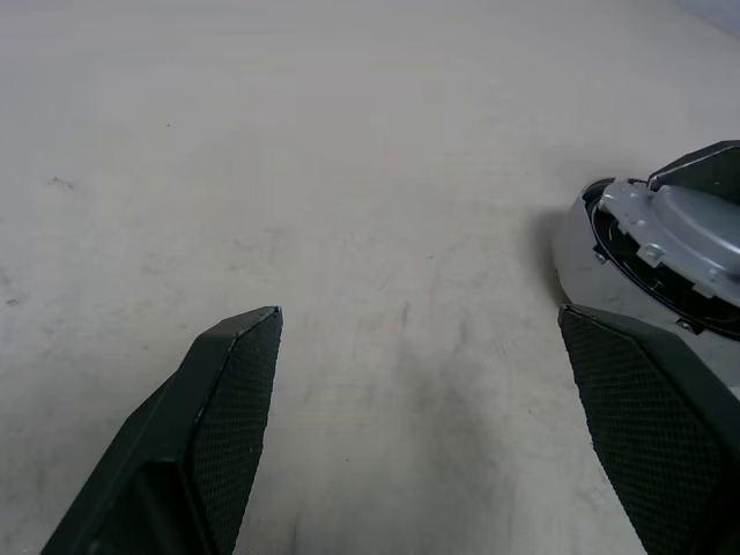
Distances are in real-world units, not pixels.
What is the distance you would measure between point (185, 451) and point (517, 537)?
0.095 meters

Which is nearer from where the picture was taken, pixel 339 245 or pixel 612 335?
pixel 612 335

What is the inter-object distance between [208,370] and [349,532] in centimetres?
6.6

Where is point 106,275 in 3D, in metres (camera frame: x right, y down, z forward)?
(-0.082, -0.001, 0.141)

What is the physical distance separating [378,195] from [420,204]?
1.9cm

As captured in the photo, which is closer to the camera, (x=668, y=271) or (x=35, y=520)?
(x=35, y=520)

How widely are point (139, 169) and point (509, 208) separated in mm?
158

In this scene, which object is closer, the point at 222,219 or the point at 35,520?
the point at 35,520

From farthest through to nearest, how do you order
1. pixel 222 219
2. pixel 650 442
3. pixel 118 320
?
pixel 222 219, pixel 118 320, pixel 650 442

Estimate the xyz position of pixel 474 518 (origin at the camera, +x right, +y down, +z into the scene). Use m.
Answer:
(0.027, 0.062, 0.116)

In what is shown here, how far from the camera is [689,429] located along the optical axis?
2.41 inches

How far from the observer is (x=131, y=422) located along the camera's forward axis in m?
0.062

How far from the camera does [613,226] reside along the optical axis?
16.1cm

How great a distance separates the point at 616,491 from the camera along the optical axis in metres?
0.079

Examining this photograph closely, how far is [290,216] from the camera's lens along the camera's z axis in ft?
0.581

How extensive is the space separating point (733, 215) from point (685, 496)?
0.429ft

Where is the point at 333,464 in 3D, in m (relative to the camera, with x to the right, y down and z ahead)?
(-0.009, 0.048, 0.119)

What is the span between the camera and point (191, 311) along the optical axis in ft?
0.458

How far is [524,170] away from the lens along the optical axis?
0.234m

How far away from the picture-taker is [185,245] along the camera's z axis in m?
0.156

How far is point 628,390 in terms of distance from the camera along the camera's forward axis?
7.5 cm

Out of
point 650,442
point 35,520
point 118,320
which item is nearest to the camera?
point 650,442

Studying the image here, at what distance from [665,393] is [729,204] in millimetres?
134
